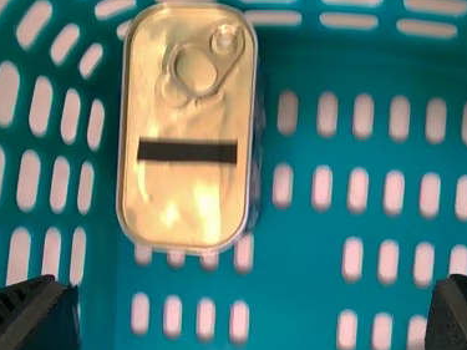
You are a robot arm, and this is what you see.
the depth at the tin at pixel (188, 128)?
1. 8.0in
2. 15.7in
1.

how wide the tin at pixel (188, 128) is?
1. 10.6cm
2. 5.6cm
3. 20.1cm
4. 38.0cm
2.

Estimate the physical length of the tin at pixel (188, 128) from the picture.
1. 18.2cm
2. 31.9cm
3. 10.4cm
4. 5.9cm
3.

